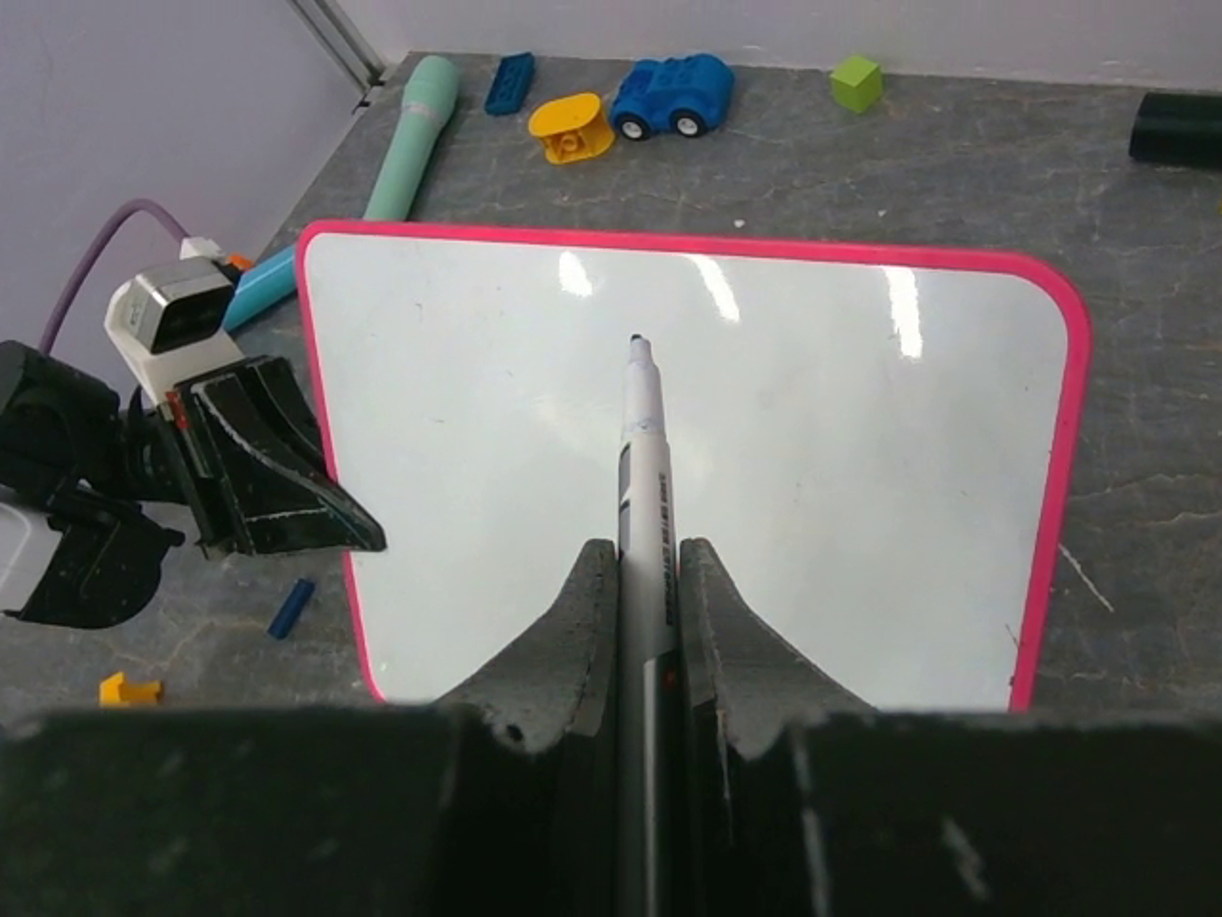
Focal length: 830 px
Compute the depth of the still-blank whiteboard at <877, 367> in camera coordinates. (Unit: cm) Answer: about 26.0 cm
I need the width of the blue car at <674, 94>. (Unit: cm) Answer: about 5.3 cm
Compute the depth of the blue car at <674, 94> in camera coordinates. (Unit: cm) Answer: about 61.5 cm
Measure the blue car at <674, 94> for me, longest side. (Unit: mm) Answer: about 91 mm
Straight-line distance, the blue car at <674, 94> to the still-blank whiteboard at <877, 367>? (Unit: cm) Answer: about 43.6 cm
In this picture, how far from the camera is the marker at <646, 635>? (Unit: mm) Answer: about 114 mm
